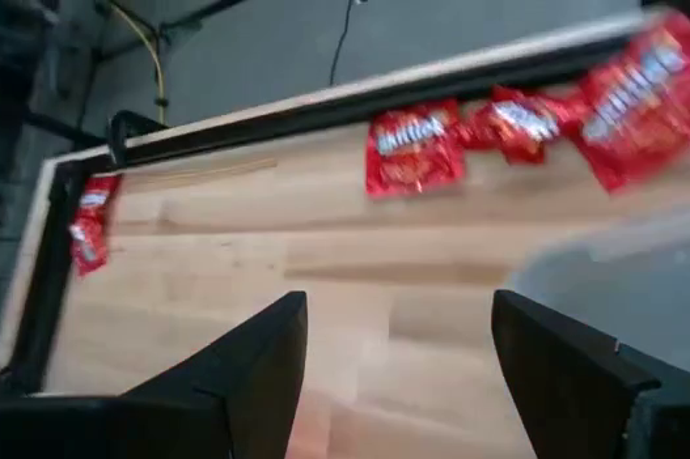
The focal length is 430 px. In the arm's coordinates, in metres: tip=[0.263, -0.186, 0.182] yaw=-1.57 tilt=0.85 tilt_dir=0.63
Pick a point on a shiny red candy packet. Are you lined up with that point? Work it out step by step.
Shiny red candy packet: at (673, 86)
Spot straight below the gripper: (555, 340)
Error right in the image ≈ 0.082 m
Error up in the image ≈ 0.134 m
Image right, in the arm's axes = (cos(yaw), sin(yaw)) = (cos(-1.57), sin(-1.57)) = (0.001, -1.000)
Image up, in the arm's axes = (-sin(yaw), cos(yaw)) = (1.000, 0.001)
Move = error right * image right + error up * image up = 0.082 * (0.001, -1.000) + 0.134 * (1.000, 0.001) = (0.134, -0.082) m
New position = tip + move = (0.263, -0.186) + (0.134, -0.082) = (0.397, -0.268) m
Length of the move = sqrt(0.134^2 + (-0.082)^2) = 0.157 m
Lined up (within 0.02 m)? 0.157 >= 0.02, so no
